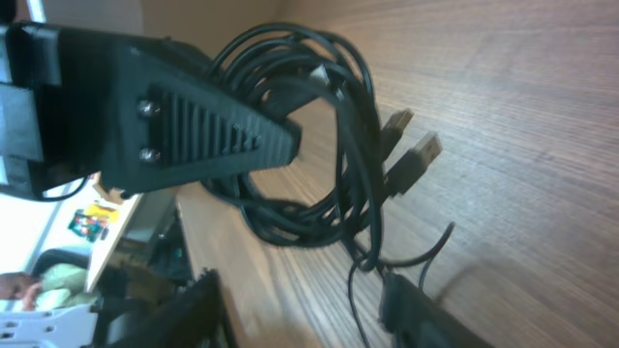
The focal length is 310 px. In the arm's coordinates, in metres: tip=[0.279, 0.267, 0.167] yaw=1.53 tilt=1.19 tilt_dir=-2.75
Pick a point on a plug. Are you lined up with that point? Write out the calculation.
Plug: pixel (409, 168)
Where the gripper would land, going straight down: (508, 334)
Gap right in the image ≈ 0.019 m (measured in the arm's xy plane; from this camera angle, the point appears left of the landing spot)
Gap up in the image ≈ 0.056 m
Image right, in the arm's axes = (cos(yaw), sin(yaw)) = (cos(1.53), sin(1.53)) = (0.041, 0.999)
Image up, in the arm's axes = (-sin(yaw), cos(yaw)) = (-0.999, 0.041)
Move = gap right · image right + gap up · image up = 0.019 · (0.041, 0.999) + 0.056 · (-0.999, 0.041) = (-0.055, 0.021) m
Goal = tip + move = (0.279, 0.267) + (-0.055, 0.021) = (0.224, 0.288) m
Length of the move = √((-0.055)² + 0.021²) = 0.059 m
Lined up (within 0.02 m)? 0.059 ≥ 0.02, so no
